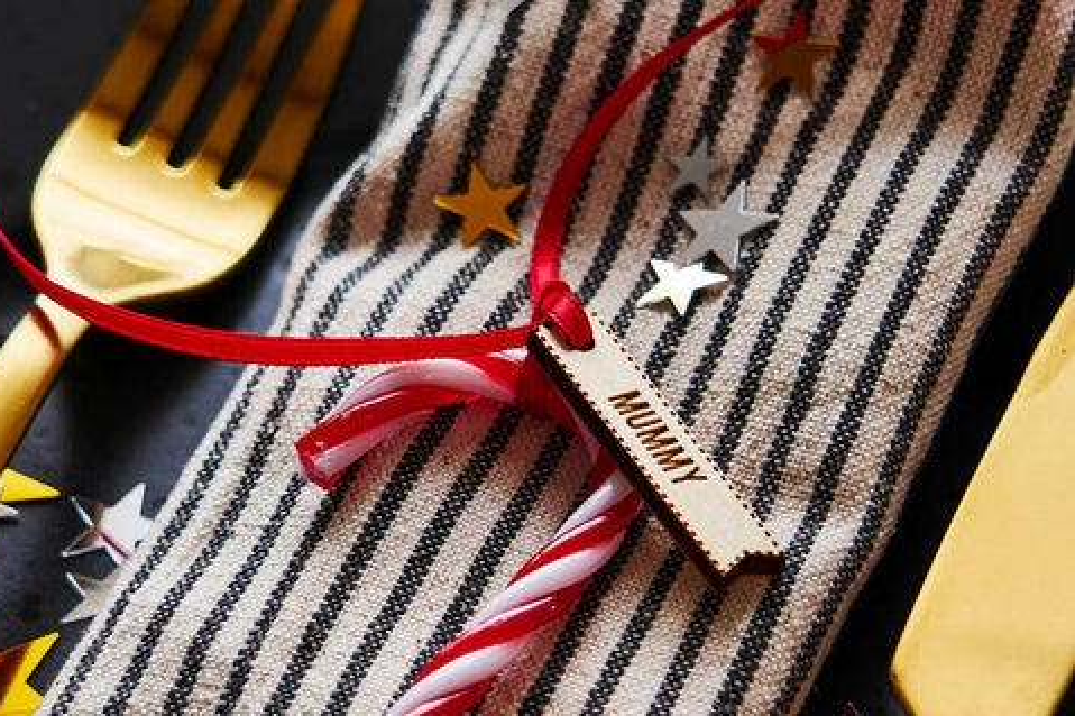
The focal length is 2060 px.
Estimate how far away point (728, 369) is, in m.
0.203
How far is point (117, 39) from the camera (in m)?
0.250
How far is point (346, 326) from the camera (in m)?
0.213
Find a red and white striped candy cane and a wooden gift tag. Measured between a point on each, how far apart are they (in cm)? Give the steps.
Red and white striped candy cane: at (432, 685), depth ~ 18.8 cm
Wooden gift tag: at (656, 454), depth ~ 19.4 cm
Gap across the image ~ 3.0 cm
Depth gap = 19.4 - 18.8 = 0.6 cm
Distance = sqrt(gap across the image**2 + depth gap**2) = sqrt(3.0**2 + 0.6**2) = 3.1 cm
